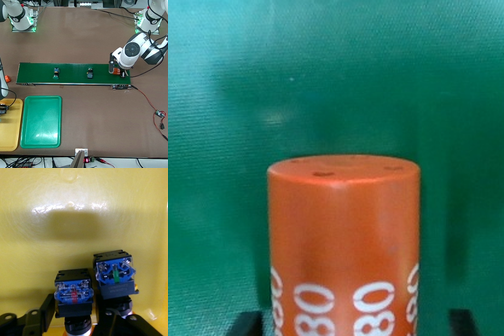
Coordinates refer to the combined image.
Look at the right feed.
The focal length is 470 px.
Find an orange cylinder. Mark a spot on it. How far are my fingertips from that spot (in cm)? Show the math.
Where the fingertips would meet: at (357, 331), depth ≈ 16.4 cm
Orange cylinder: at (345, 295), depth ≈ 12.0 cm
Ahead = object depth - fingertip depth = 12.0 - 16.4 = -4.4 cm
Right of the fingertips ≈ 0.0 cm
Down from the fingertips ≈ -2.6 cm
Total distance = √(ahead² + right² + down²) = √((-4.4)² + 0.0² + (-2.6)²) = 5.1 cm
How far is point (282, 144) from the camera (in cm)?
15.4
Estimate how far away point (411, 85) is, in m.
0.155
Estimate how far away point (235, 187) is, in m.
0.155
